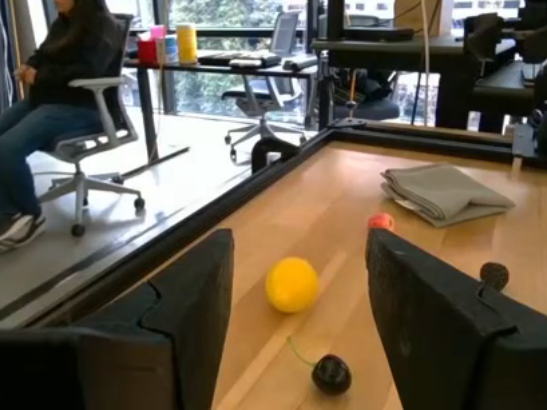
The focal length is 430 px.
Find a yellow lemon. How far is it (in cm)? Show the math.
Pixel: (293, 278)
Edges: (292, 258), (292, 313)
Apparent size = 313 - 258 = 55 px
Physical size ≈ 4.4 cm
Distance = focal length · physical size / apparent size = 430 · 4.4 / 55 = 34.4 cm
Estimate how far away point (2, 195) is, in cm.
200.1
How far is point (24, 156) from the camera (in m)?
1.93
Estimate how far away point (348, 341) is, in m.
0.33
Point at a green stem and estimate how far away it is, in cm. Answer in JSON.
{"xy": [302, 358], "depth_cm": 31.6}
